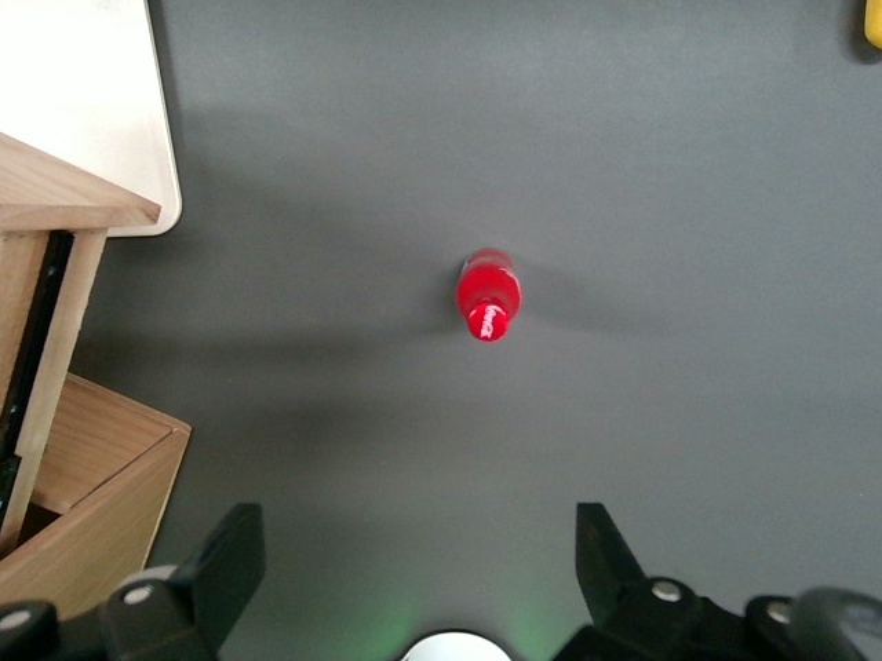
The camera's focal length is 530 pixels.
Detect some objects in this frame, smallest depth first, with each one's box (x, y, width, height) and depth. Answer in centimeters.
- red bottle: [456, 248, 65, 94], 38.3 cm
- wooden drawer cabinet: [0, 134, 189, 480], 48.3 cm
- white board: [0, 0, 182, 237], 50.3 cm

